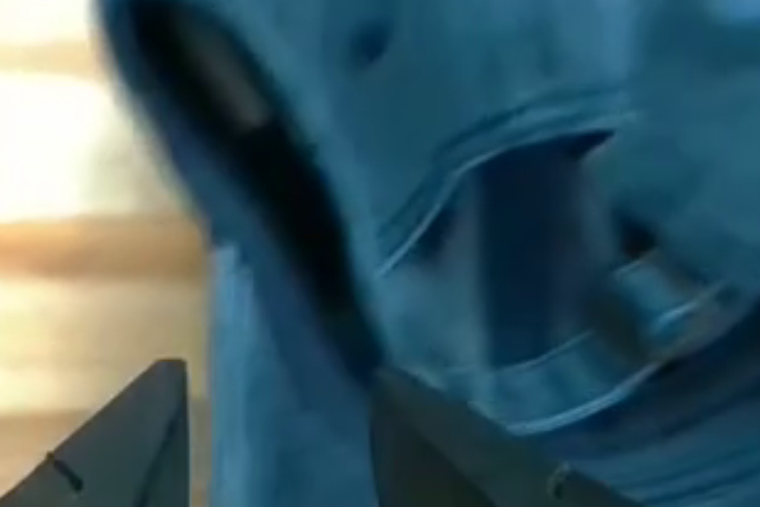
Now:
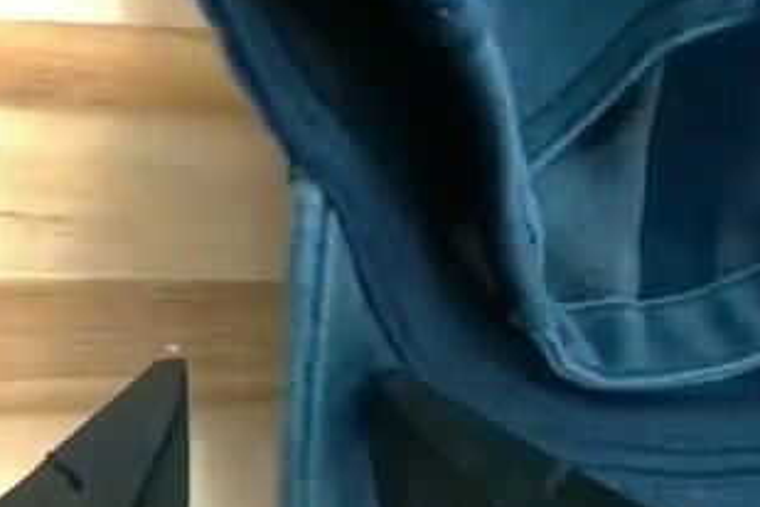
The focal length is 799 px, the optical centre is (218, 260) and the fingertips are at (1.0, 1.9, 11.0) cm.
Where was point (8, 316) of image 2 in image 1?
[28, 439]
